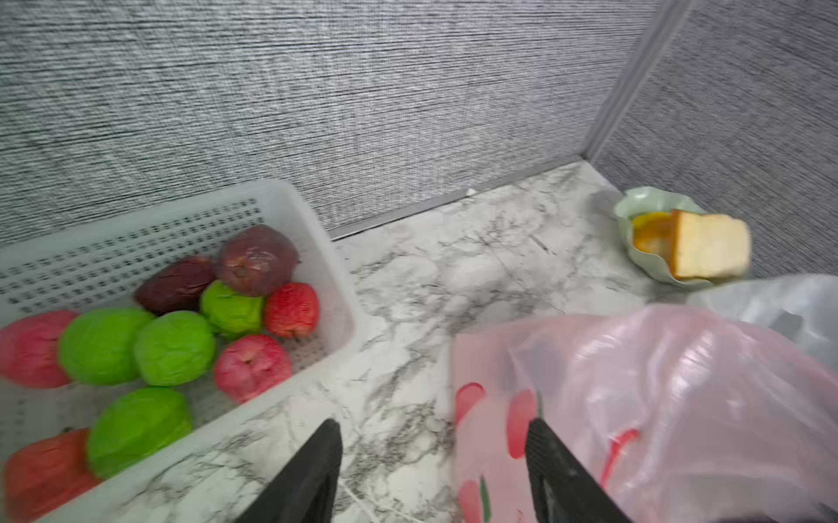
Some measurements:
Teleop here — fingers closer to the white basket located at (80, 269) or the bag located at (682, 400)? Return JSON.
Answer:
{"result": "bag"}
